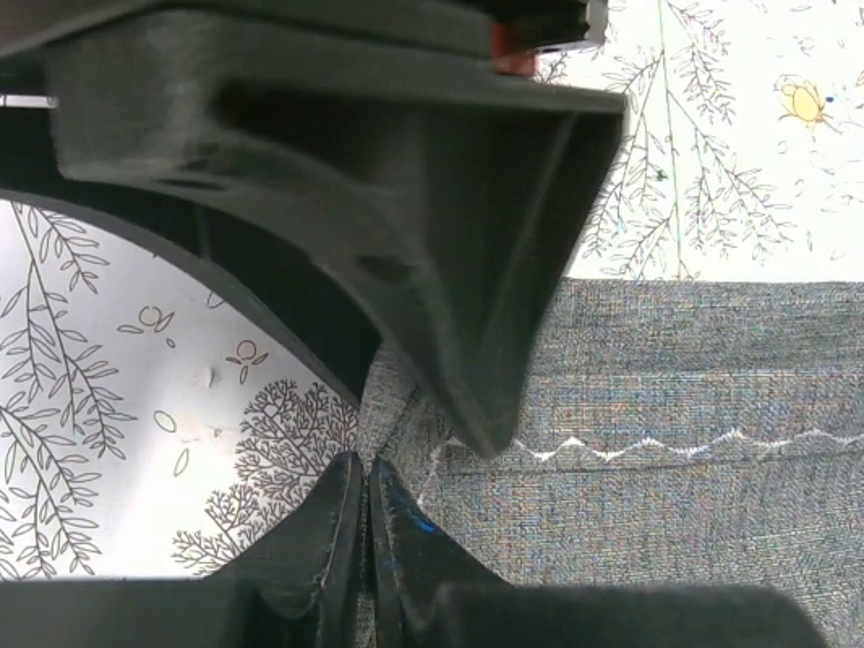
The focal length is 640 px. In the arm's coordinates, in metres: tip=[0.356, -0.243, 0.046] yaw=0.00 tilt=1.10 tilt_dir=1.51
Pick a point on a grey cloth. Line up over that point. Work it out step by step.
Grey cloth: at (710, 436)
Spot straight below the gripper: (365, 471)
Error right in the picture ≈ 0.099 m
Error up in the picture ≈ 0.012 m
Picture right, in the arm's axes = (cos(yaw), sin(yaw)) = (cos(0.00), sin(0.00)) = (1.000, 0.000)
Picture up, in the arm's axes = (-sin(yaw), cos(yaw)) = (0.000, 1.000)
Move = error right × picture right + error up × picture up = 0.099 × (1.000, 0.000) + 0.012 × (0.000, 1.000) = (0.099, 0.012) m
Goal = tip + move = (0.356, -0.243) + (0.099, 0.012) = (0.455, -0.231) m
Distance to move = √(0.099² + 0.012²) = 0.100 m
Lined up already (within 0.02 m)? 0.100 ≥ 0.02, so no
